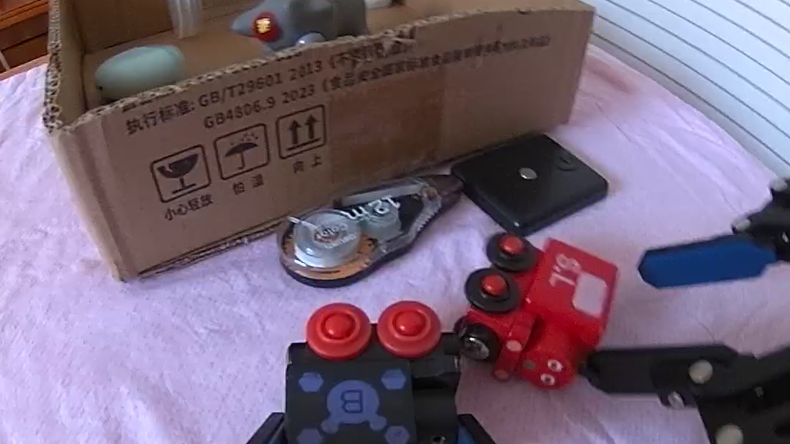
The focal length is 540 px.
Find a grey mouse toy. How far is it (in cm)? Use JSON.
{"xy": [293, 17], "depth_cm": 24.8}
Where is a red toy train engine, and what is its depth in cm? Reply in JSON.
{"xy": [537, 313], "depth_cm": 16.7}
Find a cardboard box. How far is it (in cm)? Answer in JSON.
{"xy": [177, 173], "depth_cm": 17.9}
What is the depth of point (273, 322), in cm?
19.6
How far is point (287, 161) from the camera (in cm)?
20.3
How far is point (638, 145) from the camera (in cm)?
28.7
